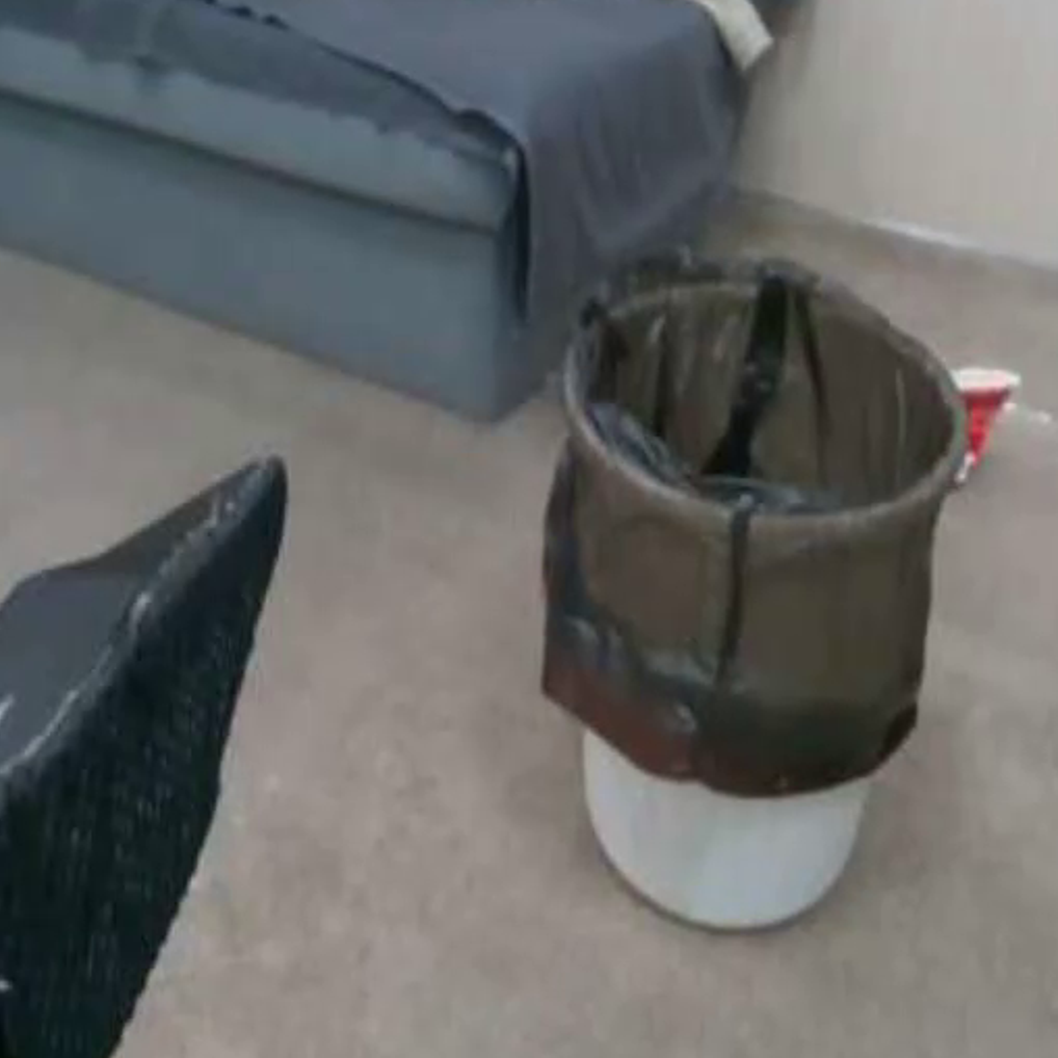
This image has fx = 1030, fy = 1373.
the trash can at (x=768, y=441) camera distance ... 0.733 m
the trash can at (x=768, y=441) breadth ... 0.218 m
